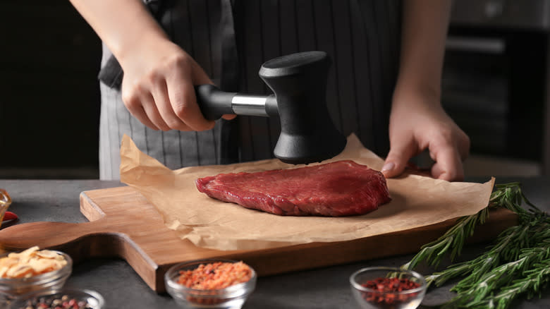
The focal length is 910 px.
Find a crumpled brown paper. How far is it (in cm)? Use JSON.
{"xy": [290, 231], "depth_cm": 85.5}
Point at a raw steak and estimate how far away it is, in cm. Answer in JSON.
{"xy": [302, 190], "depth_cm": 92.1}
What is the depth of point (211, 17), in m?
1.074
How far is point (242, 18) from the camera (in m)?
1.075
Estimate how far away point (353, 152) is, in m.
1.109
